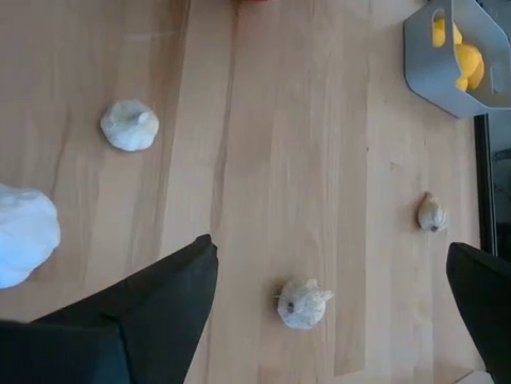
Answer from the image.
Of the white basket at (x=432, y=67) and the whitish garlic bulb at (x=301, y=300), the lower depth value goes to the whitish garlic bulb.
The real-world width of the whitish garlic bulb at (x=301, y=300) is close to 4cm.
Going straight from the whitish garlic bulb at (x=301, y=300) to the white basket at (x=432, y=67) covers 36cm.
